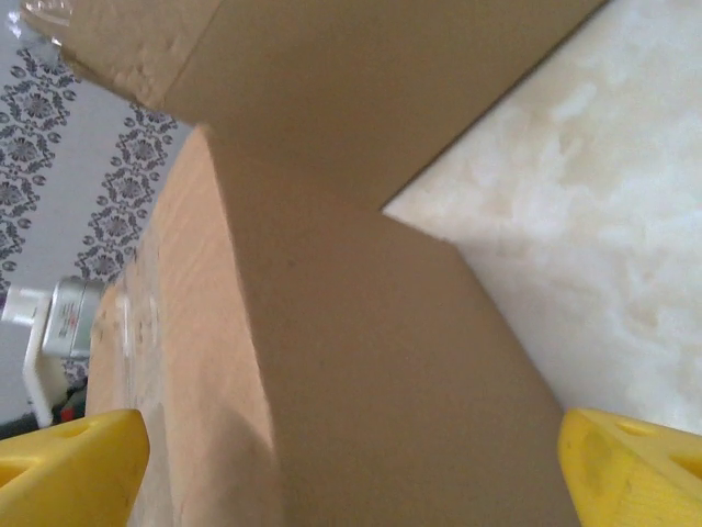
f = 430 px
### Please tell me the depth of the box at 363,362 as seen from the camera. A rough figure will do.
13cm

### Determine the additional camera distance of point 632,30 over point 229,404. A rough figure will do.
12cm

### Which is farther away in this picture, point 553,318 or point 448,427?
point 553,318

### If I drew a straight line from point 448,427 to the box at 363,362, how long would it be? A rough figure will do.
4cm

### Let me know the depth of point 577,181. A rough figure will do.
23cm

### Depth to point 364,184, please. A rough figure will do.
30cm

### Compute the depth of point 567,89 in camera coordinates. A rough figure will do.
24cm

